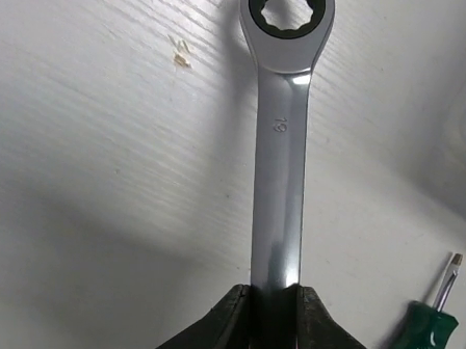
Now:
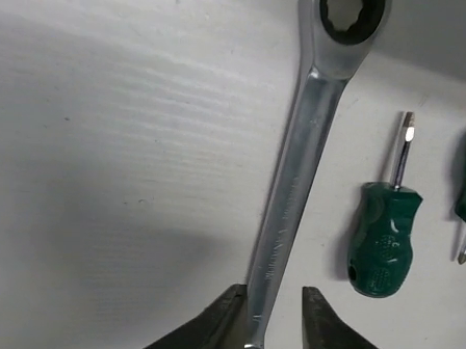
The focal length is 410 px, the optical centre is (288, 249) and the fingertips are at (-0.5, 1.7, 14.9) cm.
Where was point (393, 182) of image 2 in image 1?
[436, 305]
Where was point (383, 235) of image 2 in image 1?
[423, 344]
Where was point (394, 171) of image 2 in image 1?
[438, 297]
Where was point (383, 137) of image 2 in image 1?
[433, 269]
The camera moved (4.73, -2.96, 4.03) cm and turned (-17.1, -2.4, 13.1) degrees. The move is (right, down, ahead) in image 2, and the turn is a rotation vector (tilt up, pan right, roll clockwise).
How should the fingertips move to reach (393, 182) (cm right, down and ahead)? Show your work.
Same point in image 1: (436, 305)
Lens distortion: small
With the camera's turn undone = (436, 305) rotated by (17.1, 2.4, -13.1) degrees = (453, 144)
Parallax in x = 453 - 393 = 60 px
Pixels from centre = 453 - 288 = 165 px
Depth = (focal length × move right - pixels from centre × move ahead) / parallax = (410 × 4.73 - 165 × 4.03) / 60 = (1939.3 - 664.95) / 60 = 1274.35 / 60 = 21.2 cm
Right of the camera = (x - centre x) × depth / focal length = (393 - 288) × 21.2 / 410 = 5.4 cm
Down from the camera = (y - centre y) × depth / focal length = (182 - 249) × 21.2 / 410 = -3.5 cm
Offset = (right, down, depth) - fingertips = (5.4, -3.5, 21.2) - (-0.5, 1.7, 14.9) = (5.9, -5.2, 6.3) cm
Would closing now pinch that exact spot? no
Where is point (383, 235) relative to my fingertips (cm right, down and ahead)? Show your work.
Same point in image 1: (423, 344)
Lens distortion: small
With the camera's turn undone = (423, 344) rotated by (17.1, 2.4, -13.1) degrees = (445, 186)
Parallax in x = 445 - 383 = 62 px
Pixels from centre = 445 - 288 = 157 px
Depth = (focal length × move right - pixels from centre × move ahead) / parallax = (410 × 4.73 - 157 × 4.03) / 62 = (1939.3 - 632.71) / 62 = 1306.59 / 62 = 21.1 cm
Right of the camera = (x - centre x) × depth / focal length = (383 - 288) × 21.1 / 410 = 4.9 cm
Down from the camera = (y - centre y) × depth / focal length = (235 - 249) × 21.1 / 410 = -0.7 cm
Offset = (right, down, depth) - fingertips = (4.9, -0.7, 21.1) - (-0.5, 1.7, 14.9) = (5.4, -2.4, 6.2) cm
Would closing now pinch that exact spot? no
